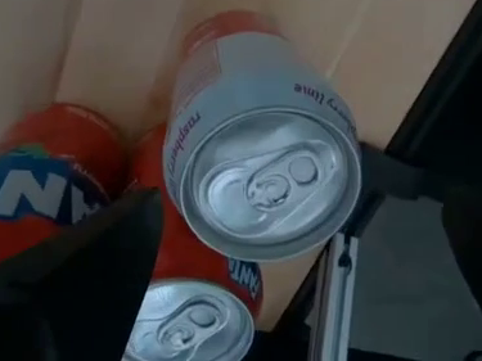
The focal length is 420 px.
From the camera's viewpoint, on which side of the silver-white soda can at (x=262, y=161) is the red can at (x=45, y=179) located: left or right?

left

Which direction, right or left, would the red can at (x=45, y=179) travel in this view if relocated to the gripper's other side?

right

